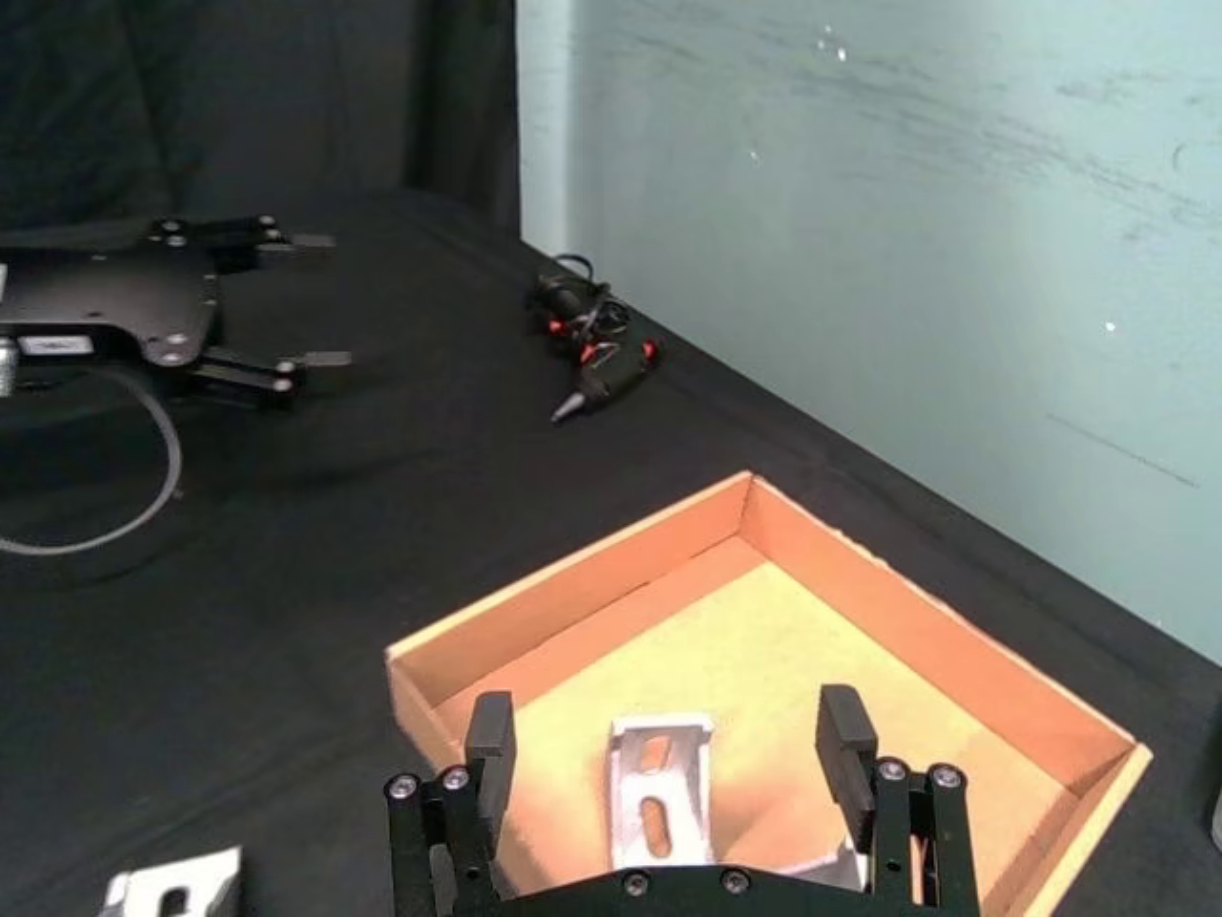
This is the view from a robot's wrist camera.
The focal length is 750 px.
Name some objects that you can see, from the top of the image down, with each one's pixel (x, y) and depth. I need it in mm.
1. black electric screwdriver: [610, 367]; 495 mm
2. orange cardboard box: [734, 602]; 361 mm
3. silver metal bracket: [659, 776]; 278 mm

